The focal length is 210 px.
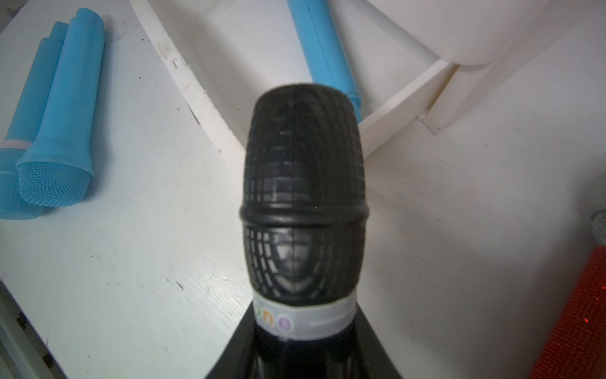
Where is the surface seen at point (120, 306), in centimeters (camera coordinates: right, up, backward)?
(-17.0, -10.1, -19.5)

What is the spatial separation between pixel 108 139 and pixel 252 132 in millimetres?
271

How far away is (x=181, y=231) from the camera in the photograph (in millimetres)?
202

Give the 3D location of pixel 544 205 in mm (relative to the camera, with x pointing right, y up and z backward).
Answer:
(179, -12, -158)

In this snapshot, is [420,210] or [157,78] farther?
[157,78]

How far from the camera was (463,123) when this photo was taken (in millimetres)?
180

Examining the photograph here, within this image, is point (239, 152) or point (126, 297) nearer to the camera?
point (239, 152)

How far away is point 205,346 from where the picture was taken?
17.5cm

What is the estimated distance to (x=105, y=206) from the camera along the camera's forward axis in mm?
222

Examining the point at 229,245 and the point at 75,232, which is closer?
the point at 229,245

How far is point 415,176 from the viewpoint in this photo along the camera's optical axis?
177 mm

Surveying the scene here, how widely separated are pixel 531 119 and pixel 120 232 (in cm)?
38.4

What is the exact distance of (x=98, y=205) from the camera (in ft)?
0.733

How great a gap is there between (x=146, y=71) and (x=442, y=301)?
0.374 m

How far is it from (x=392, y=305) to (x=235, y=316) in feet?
0.413

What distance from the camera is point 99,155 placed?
0.239 meters

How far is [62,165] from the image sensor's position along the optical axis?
199mm

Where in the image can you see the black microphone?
(303, 197)
